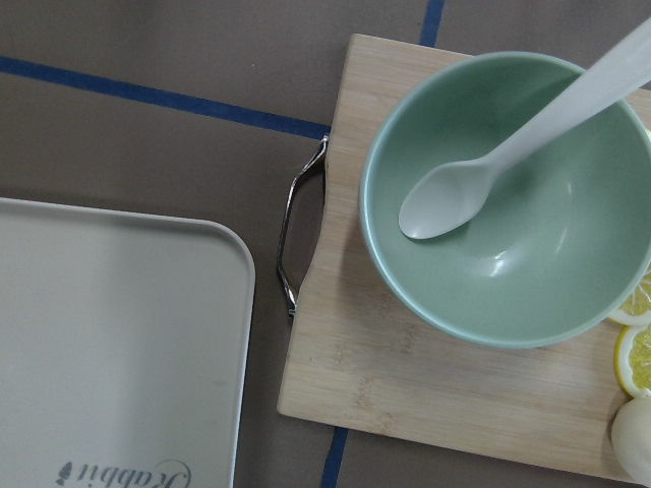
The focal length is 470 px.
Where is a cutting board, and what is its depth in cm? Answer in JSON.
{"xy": [369, 368], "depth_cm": 28.9}
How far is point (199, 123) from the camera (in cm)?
30.1
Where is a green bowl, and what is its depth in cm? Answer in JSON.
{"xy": [552, 254], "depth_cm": 25.1}
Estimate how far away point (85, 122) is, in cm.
30.2
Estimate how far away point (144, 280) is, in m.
0.304
